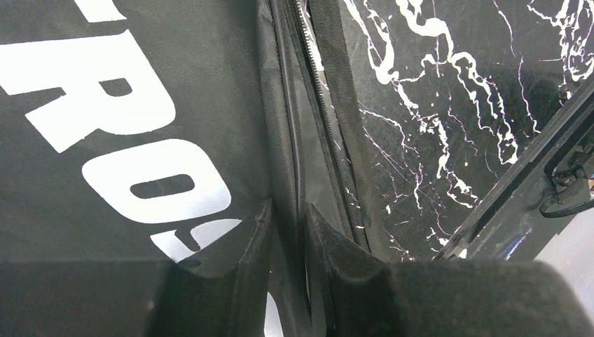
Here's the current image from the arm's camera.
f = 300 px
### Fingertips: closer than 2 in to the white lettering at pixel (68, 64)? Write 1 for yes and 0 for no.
0

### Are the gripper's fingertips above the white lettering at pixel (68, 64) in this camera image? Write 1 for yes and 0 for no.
0

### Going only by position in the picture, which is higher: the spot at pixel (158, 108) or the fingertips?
the spot at pixel (158, 108)

